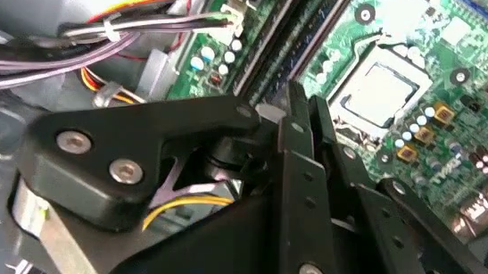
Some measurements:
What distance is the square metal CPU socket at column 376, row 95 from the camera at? 22.7 centimetres
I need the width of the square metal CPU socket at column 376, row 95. 5.9 centimetres
